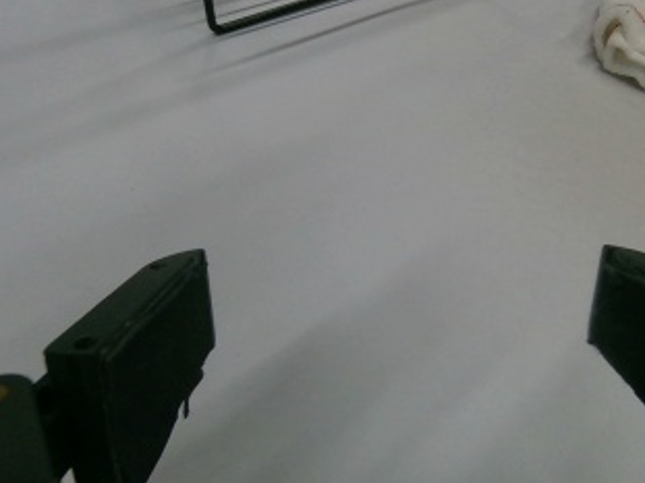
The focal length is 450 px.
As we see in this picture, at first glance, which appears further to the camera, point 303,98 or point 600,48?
point 600,48

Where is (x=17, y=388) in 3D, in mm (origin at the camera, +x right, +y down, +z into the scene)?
(-42, 20, 65)

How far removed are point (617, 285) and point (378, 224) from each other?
99 mm

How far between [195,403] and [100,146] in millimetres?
112

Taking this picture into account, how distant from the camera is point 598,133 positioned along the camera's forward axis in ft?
0.698

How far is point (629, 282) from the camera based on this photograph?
0.252 feet

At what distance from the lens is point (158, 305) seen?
76mm

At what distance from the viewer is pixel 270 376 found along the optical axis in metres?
0.137

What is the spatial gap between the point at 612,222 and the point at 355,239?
0.111 m

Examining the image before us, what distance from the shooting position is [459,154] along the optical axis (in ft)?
0.647

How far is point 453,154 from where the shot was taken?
7.76 inches

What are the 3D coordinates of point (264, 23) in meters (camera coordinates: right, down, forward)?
(-0.030, -0.116, 0.242)

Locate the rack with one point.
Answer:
(268, 11)

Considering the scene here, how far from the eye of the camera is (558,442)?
130 mm

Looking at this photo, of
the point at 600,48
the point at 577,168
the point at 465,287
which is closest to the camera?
the point at 465,287

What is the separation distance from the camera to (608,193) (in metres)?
0.190

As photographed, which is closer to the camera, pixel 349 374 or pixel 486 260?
pixel 349 374

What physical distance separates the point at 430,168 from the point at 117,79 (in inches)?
5.71
